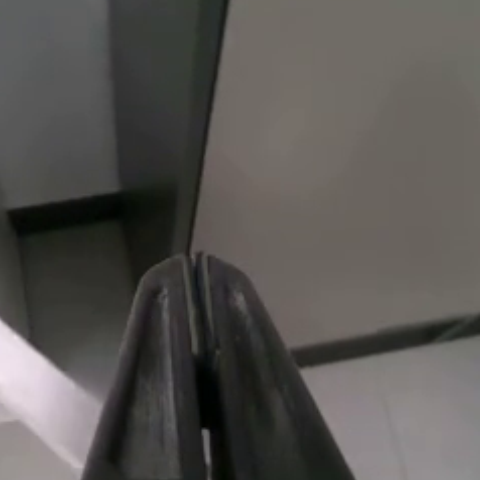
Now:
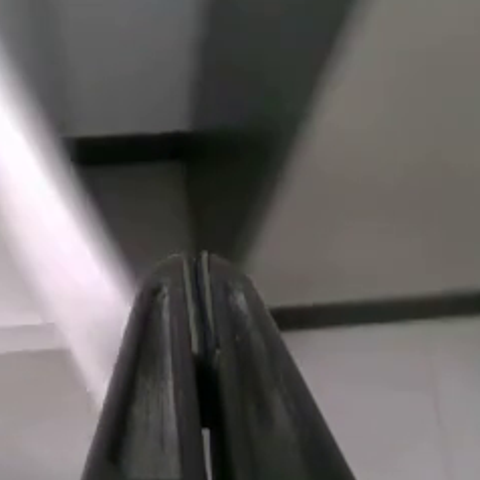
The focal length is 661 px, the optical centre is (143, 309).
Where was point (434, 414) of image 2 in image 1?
[392, 448]
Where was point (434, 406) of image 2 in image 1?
[391, 440]
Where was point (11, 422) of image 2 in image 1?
out of view
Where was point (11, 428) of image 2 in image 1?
out of view
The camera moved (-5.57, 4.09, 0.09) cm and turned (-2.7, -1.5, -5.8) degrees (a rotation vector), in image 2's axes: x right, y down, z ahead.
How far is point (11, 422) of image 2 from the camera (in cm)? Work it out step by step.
In image 1: out of view, so can't triangulate
Estimated depth ≈ 97.0 cm
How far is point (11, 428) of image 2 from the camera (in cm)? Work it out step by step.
In image 1: out of view, so can't triangulate
Estimated depth ≈ 96.9 cm
